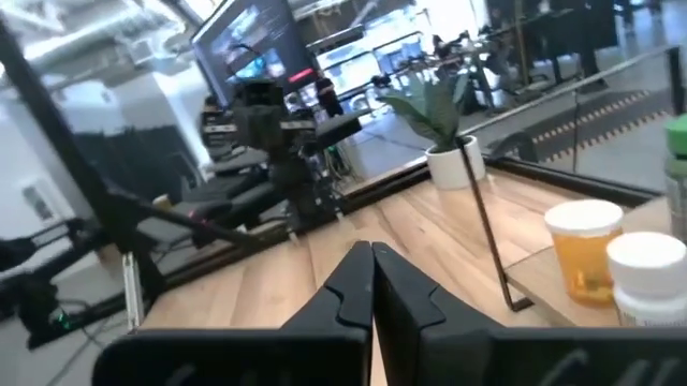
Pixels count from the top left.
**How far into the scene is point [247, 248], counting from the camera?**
73.9 cm

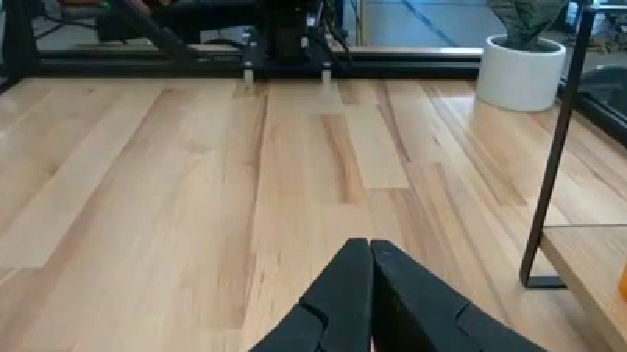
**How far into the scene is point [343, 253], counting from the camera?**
9.9 cm

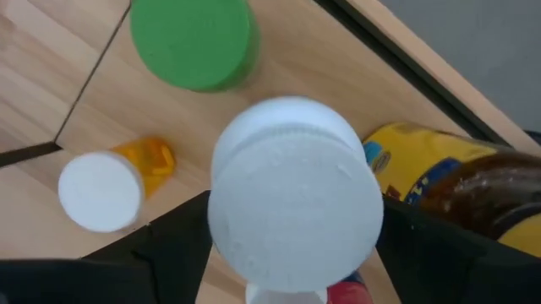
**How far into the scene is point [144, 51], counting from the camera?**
10.2 cm

